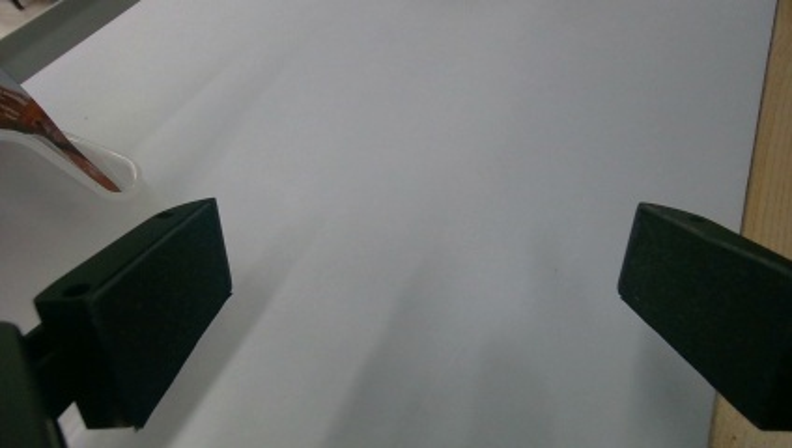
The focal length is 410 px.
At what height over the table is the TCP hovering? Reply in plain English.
The drop is 4.3 centimeters.
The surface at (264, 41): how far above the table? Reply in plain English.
Its height is 0.0 centimeters.
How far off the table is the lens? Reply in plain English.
It's 13.4 centimeters up.
